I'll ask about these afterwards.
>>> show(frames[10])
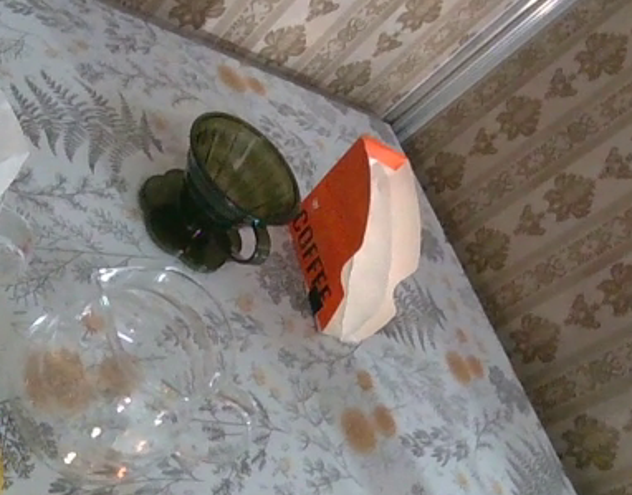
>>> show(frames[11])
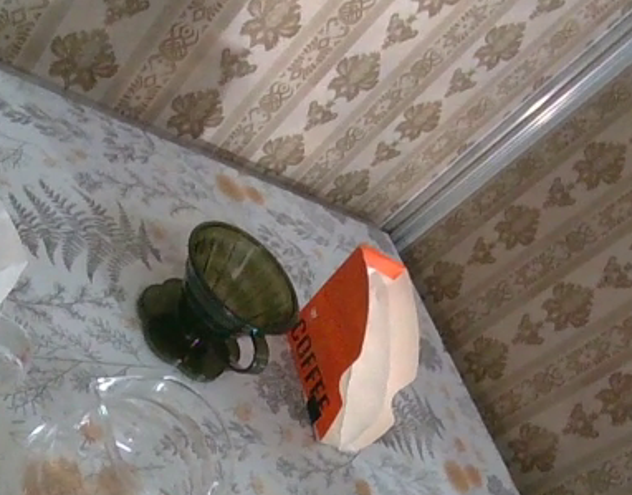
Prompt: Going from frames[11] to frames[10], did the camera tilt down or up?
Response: down

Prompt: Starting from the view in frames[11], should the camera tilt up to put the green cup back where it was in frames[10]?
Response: no

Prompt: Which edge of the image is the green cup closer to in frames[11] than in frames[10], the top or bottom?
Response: bottom

